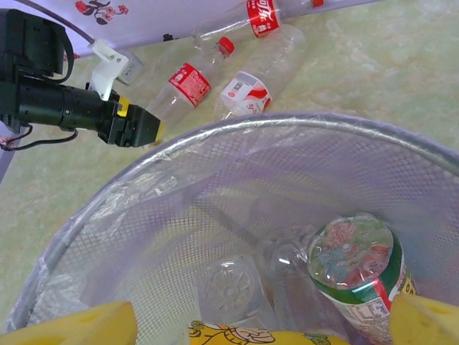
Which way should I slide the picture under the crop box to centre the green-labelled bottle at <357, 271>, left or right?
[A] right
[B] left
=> B
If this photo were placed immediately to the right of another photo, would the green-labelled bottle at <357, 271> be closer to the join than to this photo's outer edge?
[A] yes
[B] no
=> B
